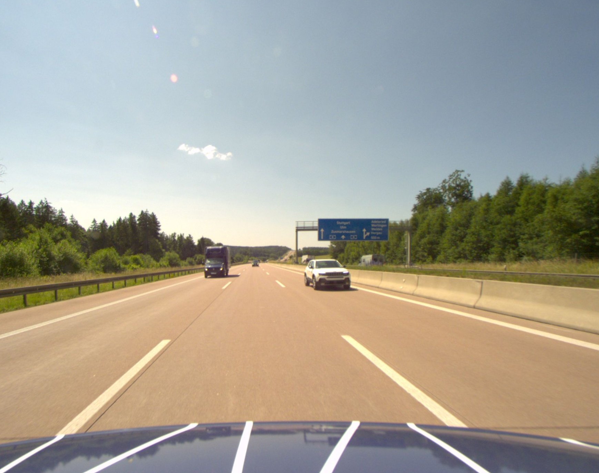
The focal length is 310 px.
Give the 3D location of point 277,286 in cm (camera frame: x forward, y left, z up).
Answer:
(1935, 155, -315)

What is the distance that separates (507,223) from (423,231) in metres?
24.8

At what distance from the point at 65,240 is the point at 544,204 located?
69.0 metres

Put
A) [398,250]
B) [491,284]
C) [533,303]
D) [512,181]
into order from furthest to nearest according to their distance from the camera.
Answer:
[398,250] → [512,181] → [491,284] → [533,303]

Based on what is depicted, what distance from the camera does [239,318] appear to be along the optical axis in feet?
28.7

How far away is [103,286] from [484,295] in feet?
71.6

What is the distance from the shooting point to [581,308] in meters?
7.17

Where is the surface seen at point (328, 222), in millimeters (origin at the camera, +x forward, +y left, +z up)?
(58304, -4483, 2309)

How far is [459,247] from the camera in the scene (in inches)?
2372

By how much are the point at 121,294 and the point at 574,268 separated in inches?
1495

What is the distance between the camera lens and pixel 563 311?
295 inches

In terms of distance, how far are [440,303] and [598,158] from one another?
49.9m

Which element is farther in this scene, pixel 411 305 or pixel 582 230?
pixel 582 230

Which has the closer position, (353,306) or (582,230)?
(353,306)

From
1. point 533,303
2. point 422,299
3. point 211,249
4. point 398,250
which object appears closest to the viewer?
point 533,303

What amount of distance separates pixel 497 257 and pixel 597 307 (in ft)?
162

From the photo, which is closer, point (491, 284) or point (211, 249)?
point (491, 284)

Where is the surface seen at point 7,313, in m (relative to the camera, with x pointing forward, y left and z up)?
(9.60, 10.60, -2.76)

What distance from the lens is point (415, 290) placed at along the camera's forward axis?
527 inches

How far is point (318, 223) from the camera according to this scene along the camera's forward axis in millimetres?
57609

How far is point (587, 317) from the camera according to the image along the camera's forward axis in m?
7.00

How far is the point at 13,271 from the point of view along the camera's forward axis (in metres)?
26.0

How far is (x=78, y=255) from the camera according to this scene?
44335mm
